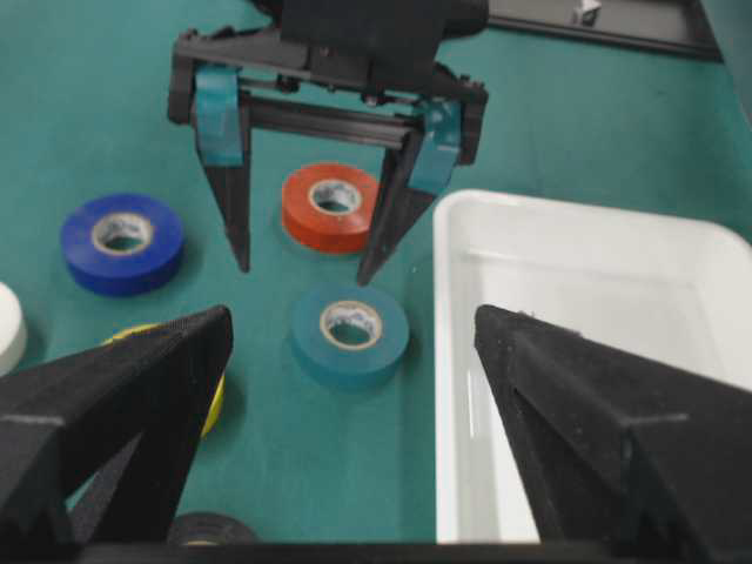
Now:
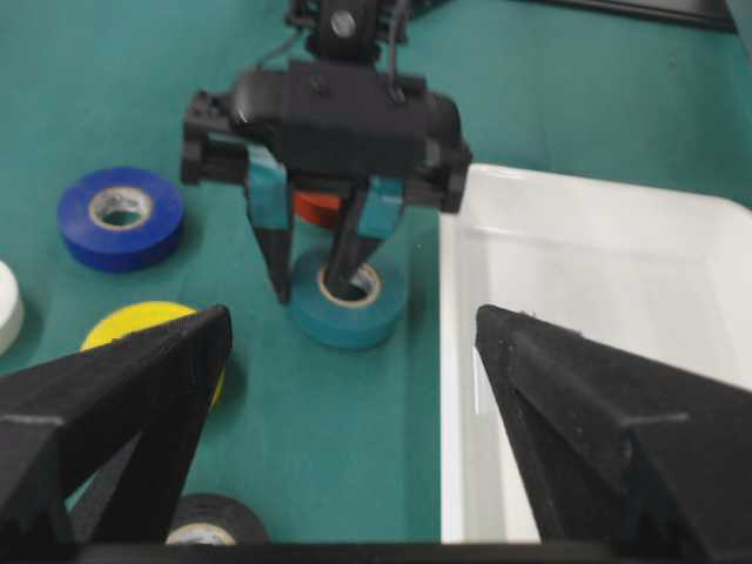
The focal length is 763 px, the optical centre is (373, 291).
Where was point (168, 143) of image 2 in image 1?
[169, 171]
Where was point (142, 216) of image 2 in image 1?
[143, 242]
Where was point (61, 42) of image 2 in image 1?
[64, 73]
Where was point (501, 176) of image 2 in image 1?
[494, 202]
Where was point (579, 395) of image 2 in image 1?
on the gripper
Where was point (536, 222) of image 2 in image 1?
[529, 247]
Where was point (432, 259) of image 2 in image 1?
[428, 282]
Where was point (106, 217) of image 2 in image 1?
[108, 243]
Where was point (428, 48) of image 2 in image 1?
hidden
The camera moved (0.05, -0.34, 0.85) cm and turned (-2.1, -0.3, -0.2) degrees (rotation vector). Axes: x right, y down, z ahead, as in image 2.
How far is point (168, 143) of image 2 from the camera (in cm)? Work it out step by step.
Same point in image 1: (169, 171)
Lens distortion: small
Without the rotation = (169, 171) rotated by (2.1, 0.3, 0.2) degrees = (172, 142)
Parallax in x = 172 − 168 = 4 px, too small to triangulate
Depth ≈ 51.4 cm
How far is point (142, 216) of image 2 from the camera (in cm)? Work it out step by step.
Same point in image 1: (143, 242)
Lens distortion: small
Without the rotation = (143, 242) rotated by (2.1, 0.3, 0.2) degrees = (147, 213)
Parallax in x = 147 − 142 = 5 px, too small to triangulate
Depth ≈ 46.1 cm
